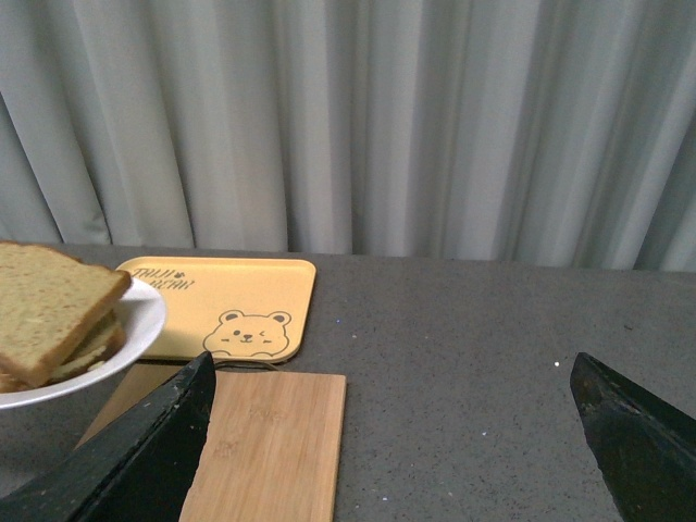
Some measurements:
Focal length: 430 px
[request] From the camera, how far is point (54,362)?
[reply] Depth: 32.0 centimeters.
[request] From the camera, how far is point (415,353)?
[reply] Depth: 51.9 centimeters.
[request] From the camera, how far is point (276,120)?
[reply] Depth: 64.9 centimeters.
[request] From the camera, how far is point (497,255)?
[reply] Depth: 72.8 centimeters.
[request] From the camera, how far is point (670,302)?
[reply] Depth: 61.1 centimeters.
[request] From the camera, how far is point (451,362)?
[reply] Depth: 50.6 centimeters.
